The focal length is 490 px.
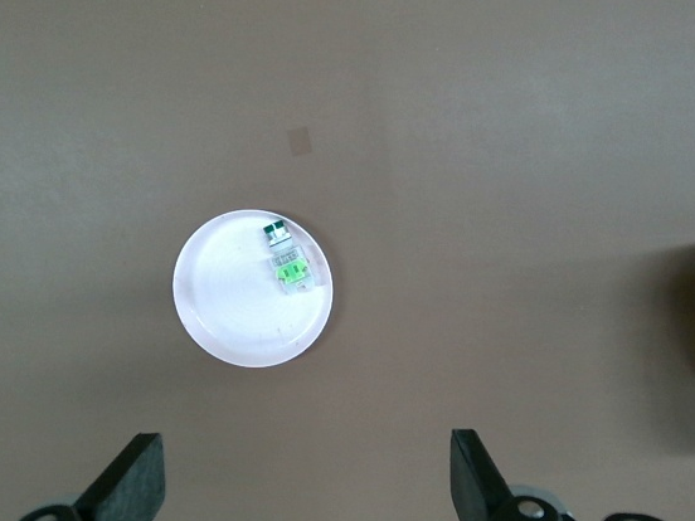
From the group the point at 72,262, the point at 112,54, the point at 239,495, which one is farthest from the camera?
the point at 239,495

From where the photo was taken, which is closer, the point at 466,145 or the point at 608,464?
the point at 466,145

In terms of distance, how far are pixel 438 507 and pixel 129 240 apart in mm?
503

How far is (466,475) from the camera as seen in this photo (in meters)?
0.13

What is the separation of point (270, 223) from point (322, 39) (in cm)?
21.3

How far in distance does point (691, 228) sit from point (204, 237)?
21.97 inches

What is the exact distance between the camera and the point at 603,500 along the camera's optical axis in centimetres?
60.5

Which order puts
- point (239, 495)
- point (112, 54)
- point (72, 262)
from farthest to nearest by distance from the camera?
point (239, 495), point (72, 262), point (112, 54)

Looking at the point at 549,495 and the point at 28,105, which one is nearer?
the point at 28,105

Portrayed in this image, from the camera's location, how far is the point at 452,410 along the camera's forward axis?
59.4 cm

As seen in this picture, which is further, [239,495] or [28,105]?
[239,495]

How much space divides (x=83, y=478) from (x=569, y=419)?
24.21 inches

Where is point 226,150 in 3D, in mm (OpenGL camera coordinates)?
(-139, 126, -556)

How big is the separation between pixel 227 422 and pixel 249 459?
57 mm

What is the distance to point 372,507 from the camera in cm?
61.5

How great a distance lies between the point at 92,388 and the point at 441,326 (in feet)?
1.43

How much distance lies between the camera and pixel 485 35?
0.53 m

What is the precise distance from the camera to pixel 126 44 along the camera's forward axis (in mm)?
542

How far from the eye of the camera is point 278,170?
0.56 metres

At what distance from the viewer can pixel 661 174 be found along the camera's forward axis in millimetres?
548

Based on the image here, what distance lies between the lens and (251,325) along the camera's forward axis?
22.87 inches

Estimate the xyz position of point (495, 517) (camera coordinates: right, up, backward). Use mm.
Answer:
(32, -55, -105)

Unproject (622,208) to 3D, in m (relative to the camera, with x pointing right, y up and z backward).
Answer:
(0.313, 0.060, -0.555)
